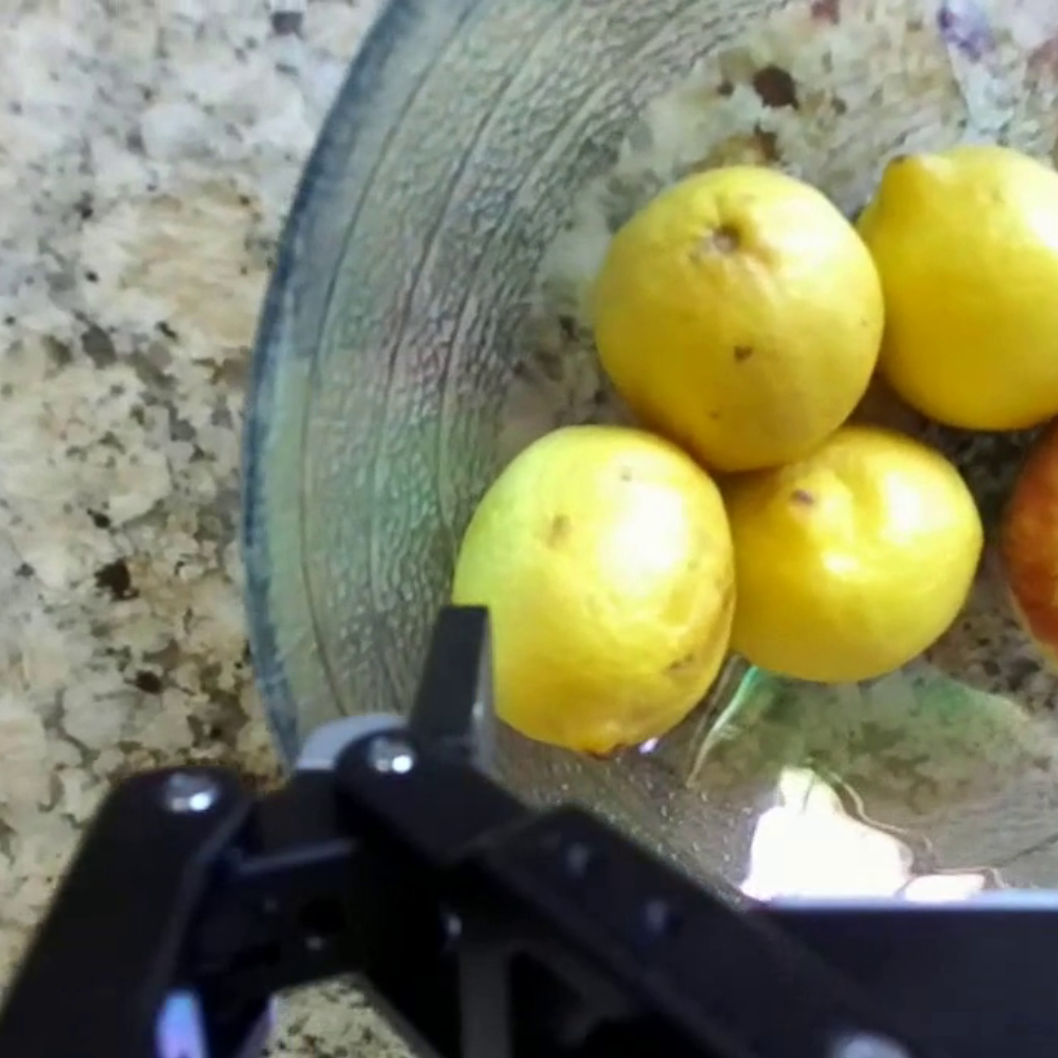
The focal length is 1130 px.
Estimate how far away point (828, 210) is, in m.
0.21
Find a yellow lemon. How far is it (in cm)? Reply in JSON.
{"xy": [596, 542], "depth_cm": 20.5}
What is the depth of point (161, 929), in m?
0.09
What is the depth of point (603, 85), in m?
0.26
